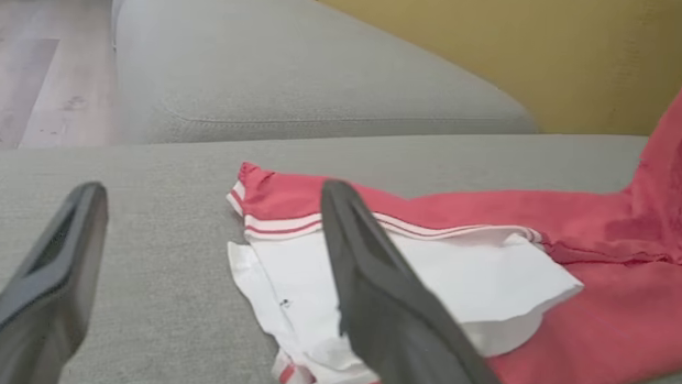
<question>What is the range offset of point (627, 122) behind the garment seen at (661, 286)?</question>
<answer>47.4 centimeters</answer>
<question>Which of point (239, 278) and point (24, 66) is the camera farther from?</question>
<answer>point (24, 66)</answer>
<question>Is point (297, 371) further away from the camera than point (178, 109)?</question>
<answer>no</answer>
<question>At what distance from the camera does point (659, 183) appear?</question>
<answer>37.2 centimeters</answer>
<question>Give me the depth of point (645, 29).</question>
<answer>75.4 centimeters</answer>
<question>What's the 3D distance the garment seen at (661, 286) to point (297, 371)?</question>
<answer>22.1 centimeters</answer>
